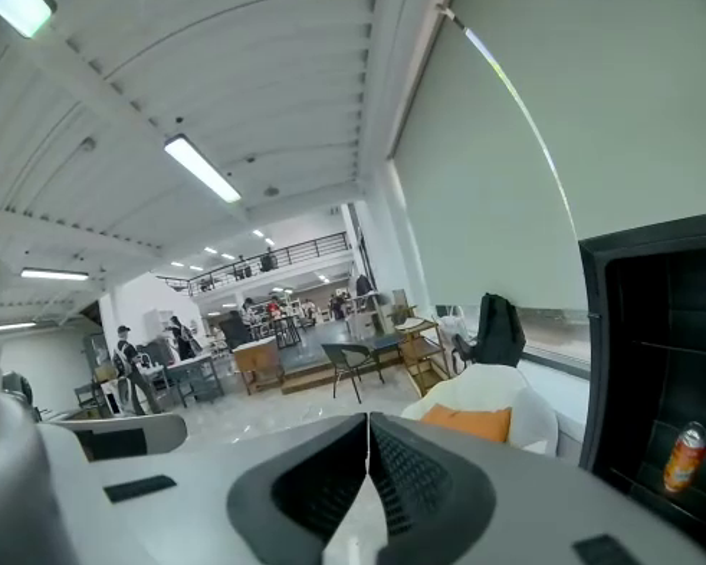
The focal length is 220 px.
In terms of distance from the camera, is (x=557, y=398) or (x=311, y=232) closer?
(x=557, y=398)

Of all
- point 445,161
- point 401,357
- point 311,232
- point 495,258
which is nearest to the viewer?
point 495,258

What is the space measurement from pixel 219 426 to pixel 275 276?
10.358ft

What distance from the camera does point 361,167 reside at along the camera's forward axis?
9.315 ft

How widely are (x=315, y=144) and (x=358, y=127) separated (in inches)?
20.54

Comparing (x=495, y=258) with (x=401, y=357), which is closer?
(x=495, y=258)

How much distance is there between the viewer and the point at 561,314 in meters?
1.105

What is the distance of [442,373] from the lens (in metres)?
1.806

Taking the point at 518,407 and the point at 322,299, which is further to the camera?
the point at 322,299

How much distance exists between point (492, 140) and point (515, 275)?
2.461ft

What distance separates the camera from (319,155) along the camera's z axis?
2.587 m

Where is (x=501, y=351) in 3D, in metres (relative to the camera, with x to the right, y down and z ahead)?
(0.867, 0.391, 1.068)

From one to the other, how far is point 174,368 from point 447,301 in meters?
4.102

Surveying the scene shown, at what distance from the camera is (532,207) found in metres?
0.819

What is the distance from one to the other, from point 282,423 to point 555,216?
8.613ft

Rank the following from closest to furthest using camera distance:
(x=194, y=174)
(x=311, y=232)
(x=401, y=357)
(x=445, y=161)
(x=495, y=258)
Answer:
(x=495, y=258), (x=445, y=161), (x=194, y=174), (x=401, y=357), (x=311, y=232)

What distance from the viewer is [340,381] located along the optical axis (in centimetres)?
267.6

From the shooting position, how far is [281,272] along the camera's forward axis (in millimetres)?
4683

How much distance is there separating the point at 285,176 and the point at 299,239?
2115 mm

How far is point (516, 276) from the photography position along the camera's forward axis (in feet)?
3.377

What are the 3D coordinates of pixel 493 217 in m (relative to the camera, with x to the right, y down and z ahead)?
(0.807, -0.396, 1.109)

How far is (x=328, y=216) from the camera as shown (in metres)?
4.885

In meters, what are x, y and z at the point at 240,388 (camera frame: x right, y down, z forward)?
(-1.960, 1.773, 3.286)
